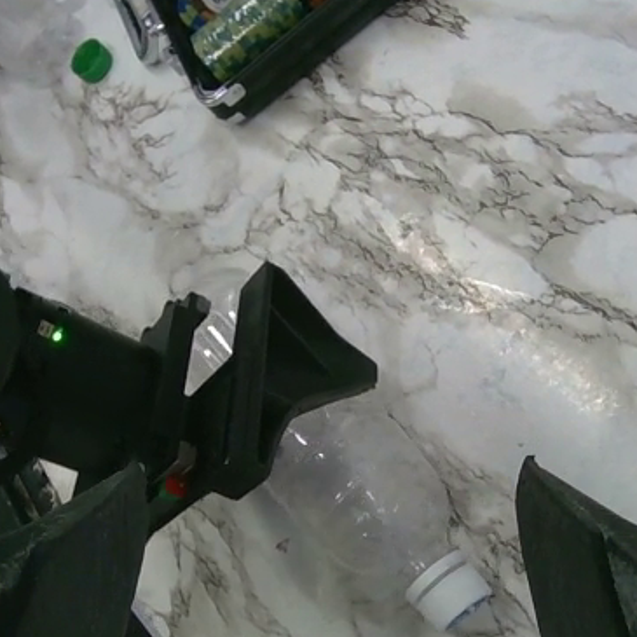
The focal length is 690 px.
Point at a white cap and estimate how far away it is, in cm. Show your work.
Position in the image: (449, 589)
Edge pixels: (421, 613), (474, 569)
Apparent span = √((474 - 421)² + (613 - 569)²) = 69 px
True span ≈ 3.2 cm
Distance from the camera = focal length · true span / apparent span = 690 · 3.2 / 69 = 32.0 cm
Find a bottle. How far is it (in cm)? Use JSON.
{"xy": [351, 479], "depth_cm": 36.0}
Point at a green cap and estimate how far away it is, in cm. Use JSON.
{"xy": [93, 60], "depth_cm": 50.5}
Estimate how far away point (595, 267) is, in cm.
32.9
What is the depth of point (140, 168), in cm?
47.5
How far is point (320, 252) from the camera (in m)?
0.397
